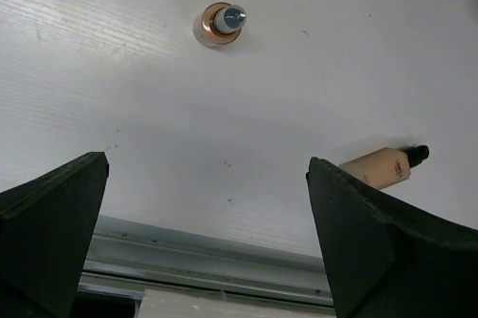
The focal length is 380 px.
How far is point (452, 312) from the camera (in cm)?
6.1
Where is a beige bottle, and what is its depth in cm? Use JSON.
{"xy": [386, 166], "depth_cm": 40.4}
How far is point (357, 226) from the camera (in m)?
0.097
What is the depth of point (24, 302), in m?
0.089
